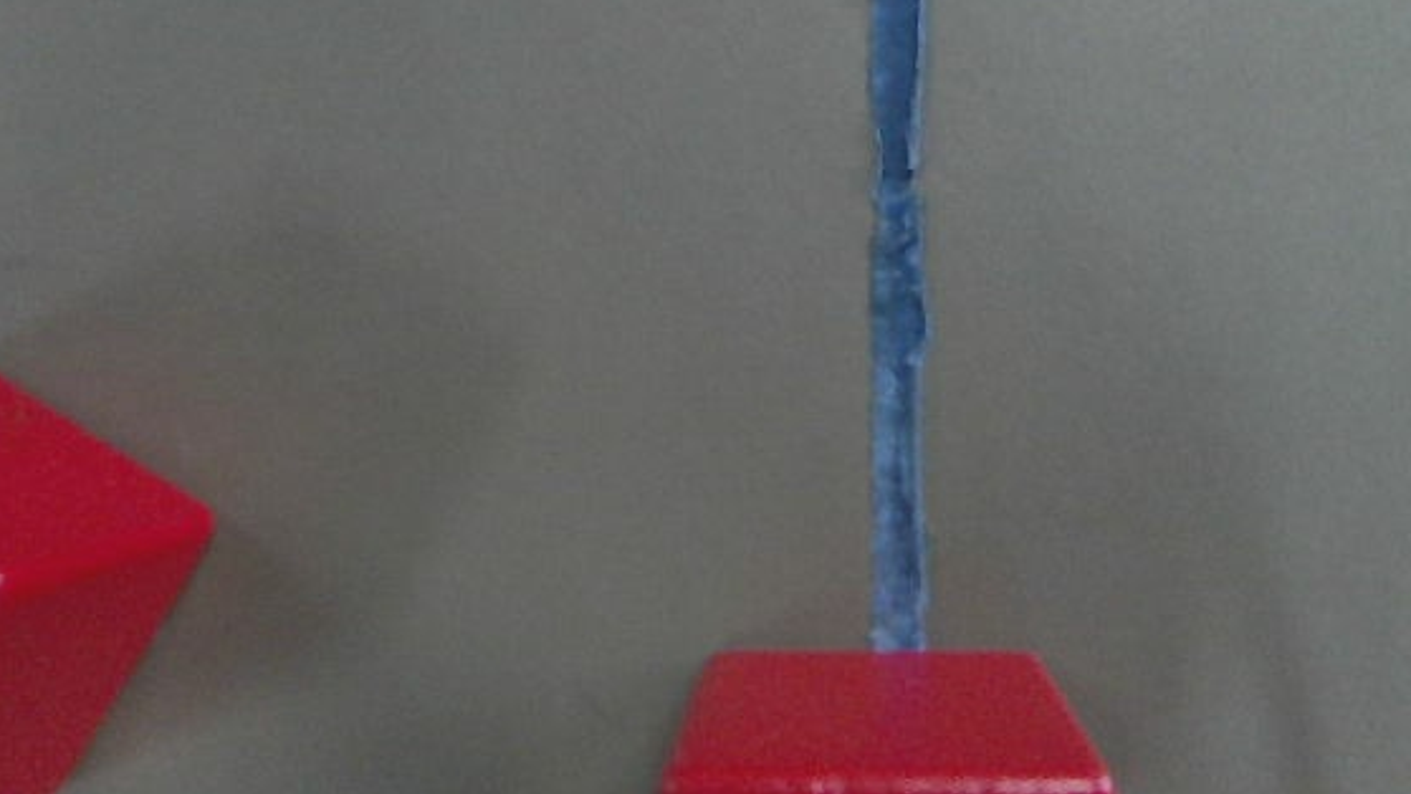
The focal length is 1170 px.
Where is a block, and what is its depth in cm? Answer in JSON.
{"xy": [802, 742], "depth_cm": 13.6}
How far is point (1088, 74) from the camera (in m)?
0.18
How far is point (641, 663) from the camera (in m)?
0.18
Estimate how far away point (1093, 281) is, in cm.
18.2
